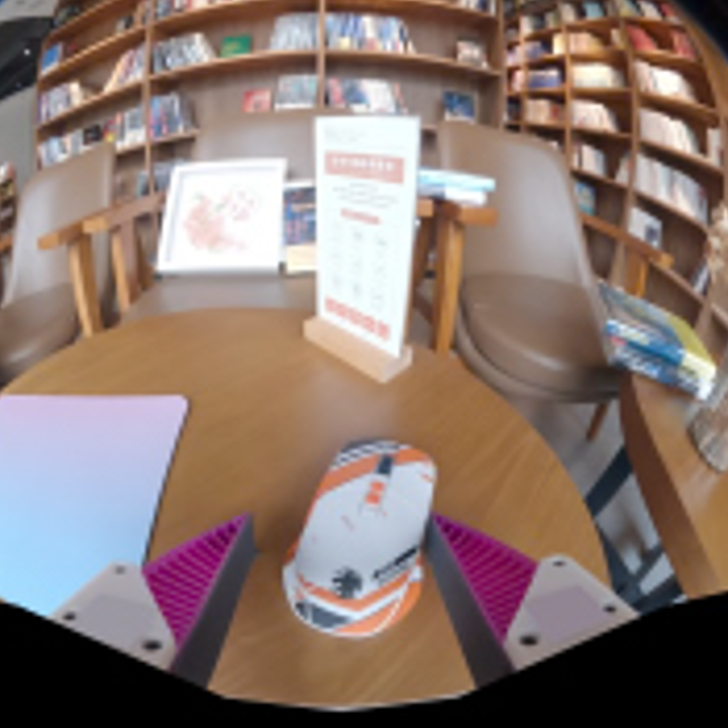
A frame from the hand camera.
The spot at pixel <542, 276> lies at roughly 88.2 cm from the camera.
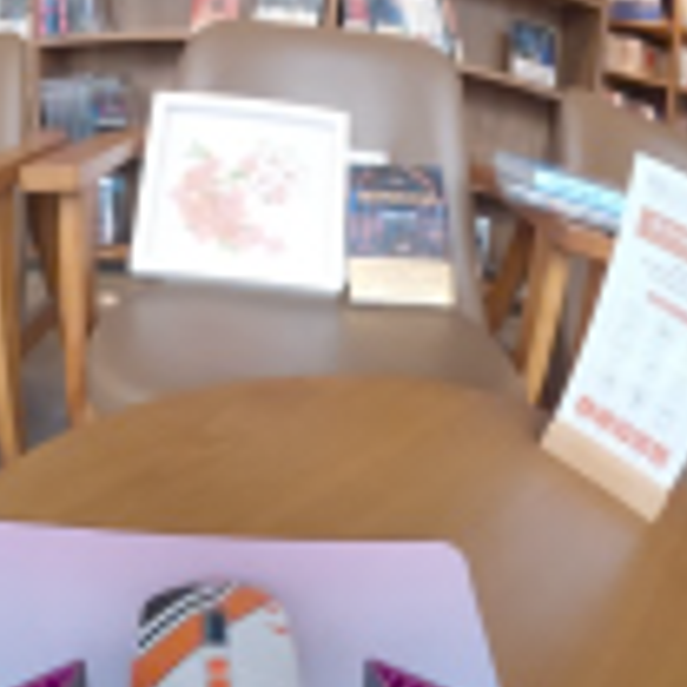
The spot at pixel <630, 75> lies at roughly 274.5 cm from the camera.
